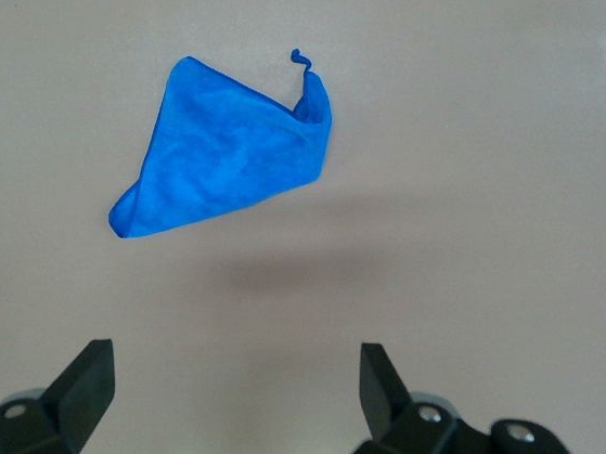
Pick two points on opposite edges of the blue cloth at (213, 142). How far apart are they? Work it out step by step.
Physical span ~ 19.7 cm
Endpoints: (190, 57), (232, 211)
Apparent span = sqrt((232 - 190)**2 + (211 - 57)**2) = 160 px
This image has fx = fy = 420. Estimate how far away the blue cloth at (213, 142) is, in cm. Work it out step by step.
Depth = focal length * physical span / apparent span = 420 * 19.7 / 160 = 51.7 cm
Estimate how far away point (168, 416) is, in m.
0.592
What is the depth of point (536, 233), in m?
0.548
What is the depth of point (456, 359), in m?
0.577
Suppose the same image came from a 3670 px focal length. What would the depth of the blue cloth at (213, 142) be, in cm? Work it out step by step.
Depth = focal length * physical span / apparent span = 3670 * 19.7 / 160 = 451.9 cm
